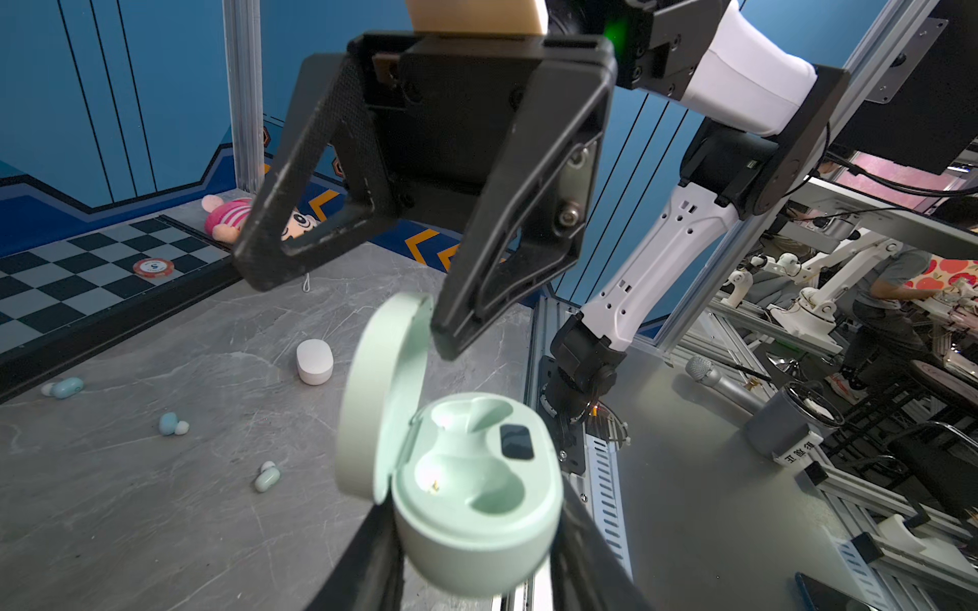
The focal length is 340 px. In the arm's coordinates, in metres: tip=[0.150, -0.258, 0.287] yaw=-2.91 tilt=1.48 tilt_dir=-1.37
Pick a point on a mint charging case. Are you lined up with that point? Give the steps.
Mint charging case: at (463, 456)
Spot straight below the gripper: (474, 497)
Offset right in the picture ≈ -0.009 m
Offset up in the picture ≈ -0.004 m
Picture right, in the arm's axes = (cos(yaw), sin(yaw)) = (cos(-2.91), sin(-2.91)) = (-0.973, -0.230)
Picture up, in the arm's axes = (-sin(yaw), cos(yaw)) = (0.230, -0.973)
Move = offset right × picture right + offset up × picture up = -0.009 × (-0.973, -0.230) + (-0.004) × (0.230, -0.973) = (0.008, 0.006) m
Goal = tip + move = (0.150, -0.258) + (0.008, 0.006) = (0.158, -0.252) m
Length of the move = √(0.008² + 0.006²) = 0.010 m
Lined up (within 0.02 m)? 0.010 < 0.02, so yes
